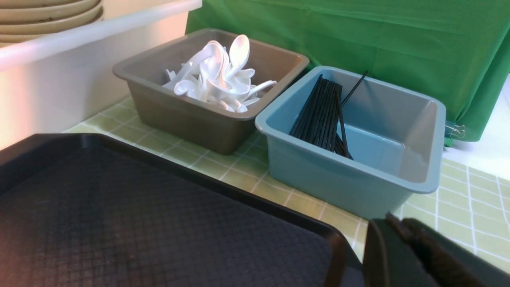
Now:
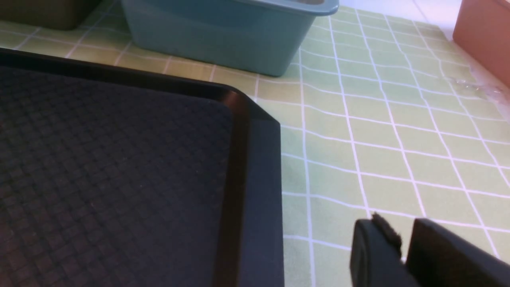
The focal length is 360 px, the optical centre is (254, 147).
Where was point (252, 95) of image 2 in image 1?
[352, 239]
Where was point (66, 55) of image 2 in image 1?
[221, 176]
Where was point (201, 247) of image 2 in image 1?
out of view
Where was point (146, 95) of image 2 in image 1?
[269, 221]
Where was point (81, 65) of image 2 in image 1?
[232, 189]
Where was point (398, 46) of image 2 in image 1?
[503, 213]
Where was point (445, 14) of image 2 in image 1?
out of view
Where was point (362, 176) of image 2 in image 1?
out of view
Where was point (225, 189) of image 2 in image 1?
out of view
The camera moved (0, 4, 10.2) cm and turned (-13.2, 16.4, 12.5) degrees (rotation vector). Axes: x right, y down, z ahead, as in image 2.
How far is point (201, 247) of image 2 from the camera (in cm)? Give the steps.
Match in image 1: out of view, so can't triangulate
Depth ~ 21.5 cm
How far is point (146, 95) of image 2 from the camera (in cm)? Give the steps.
Match in image 1: (269, 221)
Lens distortion: small
Corrected for the turn = (269, 221) rotated by (13.2, -16.4, -12.5) degrees = (172, 144)
Parallax in y = 144 - 95 = 49 px
Pixels from centre = 144 - 147 = -3 px
Depth = (focal length * move down - pixels from centre * move ahead) / parallax = (360 * 4 - (-3) * 10.2) / 49 = (1440 - (-30.6)) / 49 = 1470.6 / 49 = 30.0 cm
